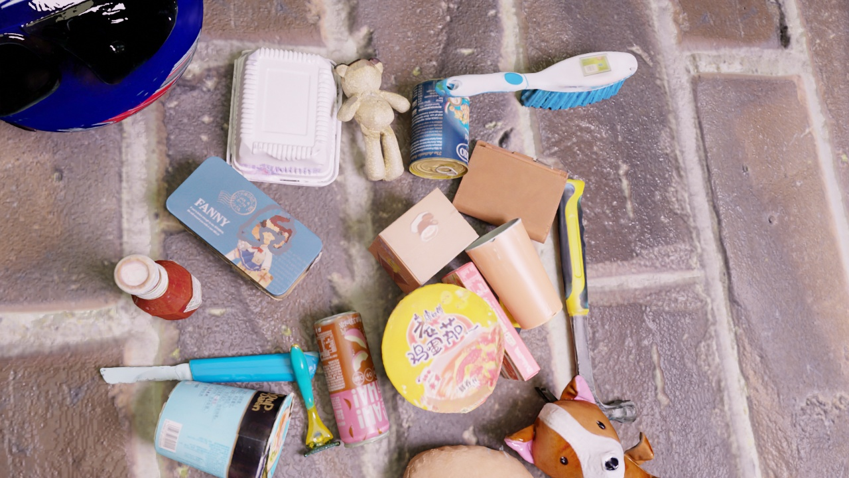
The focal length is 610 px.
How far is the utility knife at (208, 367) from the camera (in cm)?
69.1
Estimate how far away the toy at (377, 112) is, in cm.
76.9
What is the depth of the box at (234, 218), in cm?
70.9
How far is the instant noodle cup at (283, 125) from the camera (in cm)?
74.9
